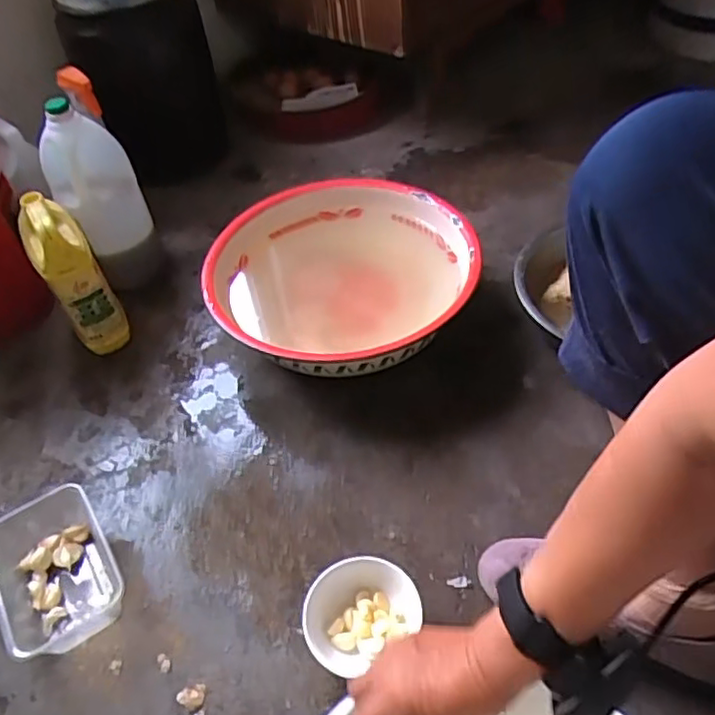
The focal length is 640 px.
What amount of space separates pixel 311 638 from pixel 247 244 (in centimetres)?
54.5

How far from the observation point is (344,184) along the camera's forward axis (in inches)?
37.20

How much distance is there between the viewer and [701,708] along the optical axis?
0.547 meters

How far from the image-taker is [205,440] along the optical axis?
79.4 cm

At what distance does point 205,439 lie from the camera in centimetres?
79.4

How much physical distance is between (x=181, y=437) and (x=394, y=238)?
405 mm

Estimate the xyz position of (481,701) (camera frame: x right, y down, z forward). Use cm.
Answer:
(8.0, 22.1, 41.0)

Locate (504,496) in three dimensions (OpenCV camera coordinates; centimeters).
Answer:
(16.3, 15.4, 70.6)

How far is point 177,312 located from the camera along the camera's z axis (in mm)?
962

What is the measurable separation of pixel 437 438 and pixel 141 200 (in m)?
0.562

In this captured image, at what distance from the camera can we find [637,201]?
35.6cm

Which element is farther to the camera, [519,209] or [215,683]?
[519,209]

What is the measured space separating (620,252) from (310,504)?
1.572 feet

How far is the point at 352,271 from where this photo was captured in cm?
91.3

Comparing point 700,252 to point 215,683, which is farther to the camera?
point 215,683

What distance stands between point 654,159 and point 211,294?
1.888 ft

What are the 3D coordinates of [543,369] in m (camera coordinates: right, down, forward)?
(0.237, 0.015, 0.810)

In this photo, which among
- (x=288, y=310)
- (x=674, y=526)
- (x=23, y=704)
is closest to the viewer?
(x=674, y=526)

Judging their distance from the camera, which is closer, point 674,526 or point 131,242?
point 674,526

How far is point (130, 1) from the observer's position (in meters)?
1.007

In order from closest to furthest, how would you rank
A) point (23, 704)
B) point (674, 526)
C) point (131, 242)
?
point (674, 526), point (23, 704), point (131, 242)

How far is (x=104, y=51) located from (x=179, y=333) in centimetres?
56.2

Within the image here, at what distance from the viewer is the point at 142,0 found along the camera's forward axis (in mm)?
1017
